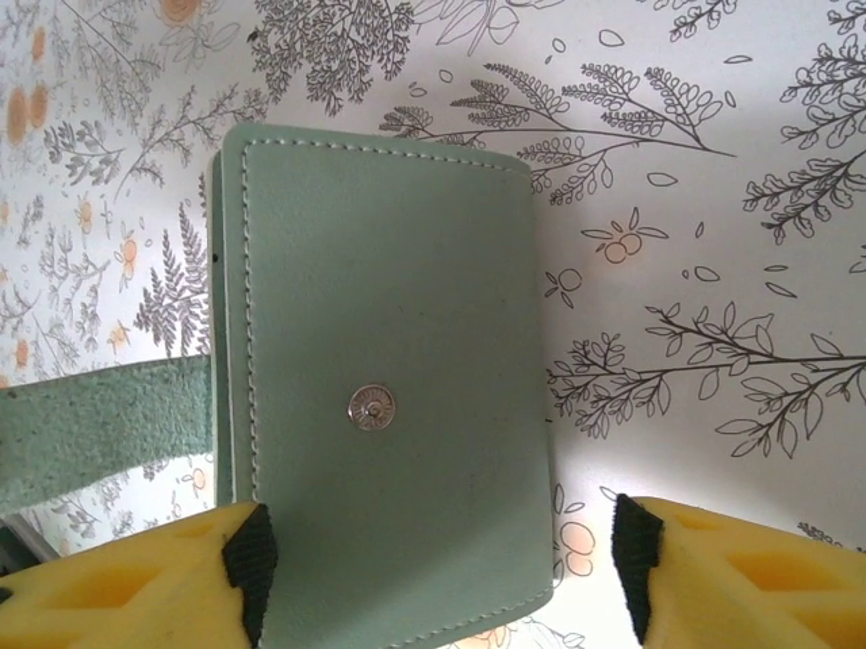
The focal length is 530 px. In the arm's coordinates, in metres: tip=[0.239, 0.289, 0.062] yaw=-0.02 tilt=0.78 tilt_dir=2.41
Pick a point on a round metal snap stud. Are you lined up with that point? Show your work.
Round metal snap stud: pixel (368, 404)
Spot straight below the gripper: (528, 485)
Error right in the picture ≈ -0.016 m
Error up in the picture ≈ 0.021 m
Picture right, in the arm's axes = (cos(yaw), sin(yaw)) = (cos(-0.02), sin(-0.02)) = (1.000, -0.020)
Picture up, in the arm's axes = (-sin(yaw), cos(yaw)) = (0.020, 1.000)
Move = error right × picture right + error up × picture up = -0.016 × (1.000, -0.020) + 0.021 × (0.020, 1.000) = (-0.016, 0.021) m
New position = tip + move = (0.239, 0.289) + (-0.016, 0.021) = (0.223, 0.310) m
Distance to move = √((-0.016)² + 0.021²) = 0.026 m
Lined up (within 0.02 m)? 0.026 ≥ 0.02, so no
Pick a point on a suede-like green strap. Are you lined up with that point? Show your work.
Suede-like green strap: pixel (94, 440)
Spot straight below the gripper: (528, 485)
Error right in the picture ≈ -0.051 m
Error up in the picture ≈ 0.016 m
Picture right, in the arm's axes = (cos(yaw), sin(yaw)) = (cos(-0.02), sin(-0.02)) = (1.000, -0.020)
Picture up, in the arm's axes = (-sin(yaw), cos(yaw)) = (0.020, 1.000)
Move = error right × picture right + error up × picture up = -0.051 × (1.000, -0.020) + 0.016 × (0.020, 1.000) = (-0.051, 0.017) m
New position = tip + move = (0.239, 0.289) + (-0.051, 0.017) = (0.188, 0.306) m
Distance to move = √((-0.051)² + 0.017²) = 0.054 m
Lined up (within 0.02 m)? 0.054 ≥ 0.02, so no
